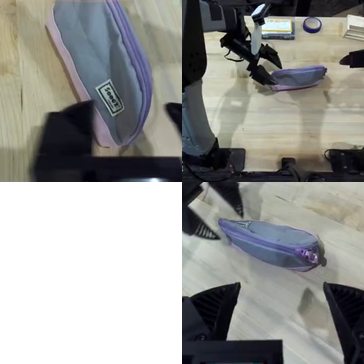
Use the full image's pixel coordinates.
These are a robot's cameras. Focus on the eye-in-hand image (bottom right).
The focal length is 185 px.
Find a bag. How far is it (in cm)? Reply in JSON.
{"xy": [273, 242], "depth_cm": 31.9}
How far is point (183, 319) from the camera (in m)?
0.12
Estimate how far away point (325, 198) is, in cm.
39.0
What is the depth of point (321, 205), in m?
0.39
